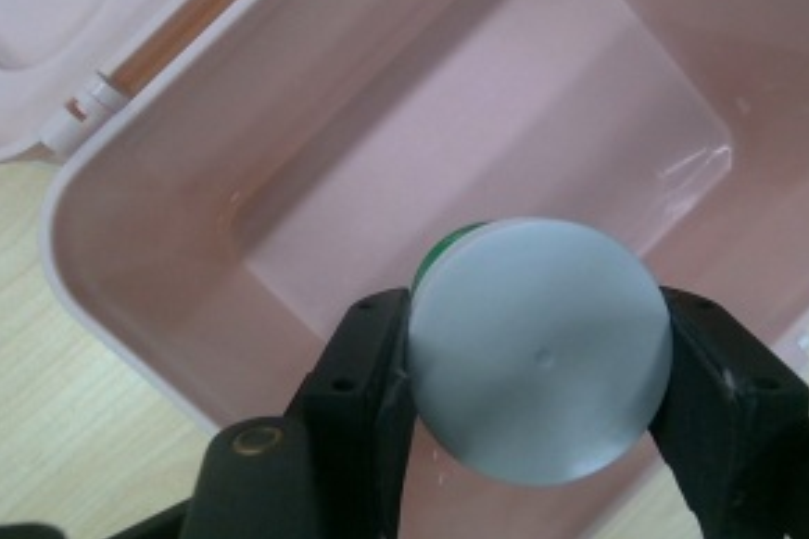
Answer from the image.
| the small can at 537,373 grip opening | 3.9 centimeters |
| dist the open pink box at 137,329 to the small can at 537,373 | 11.4 centimeters |
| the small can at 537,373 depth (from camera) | 8.9 centimeters |
